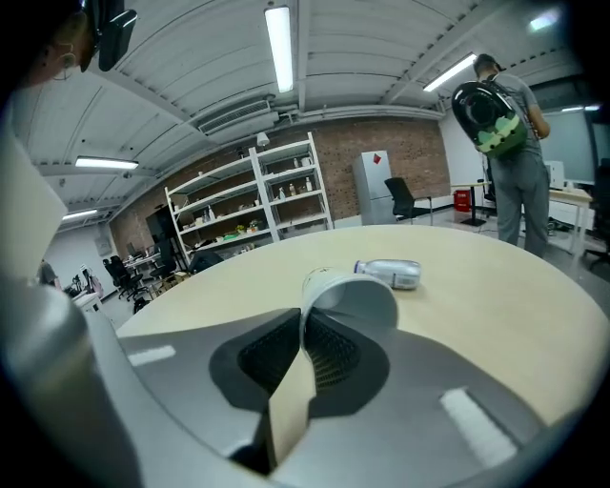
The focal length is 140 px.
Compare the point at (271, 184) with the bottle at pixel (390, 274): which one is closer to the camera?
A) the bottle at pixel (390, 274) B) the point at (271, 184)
A
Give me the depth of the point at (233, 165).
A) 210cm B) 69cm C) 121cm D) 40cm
A
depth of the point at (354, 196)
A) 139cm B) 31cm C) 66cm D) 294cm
D
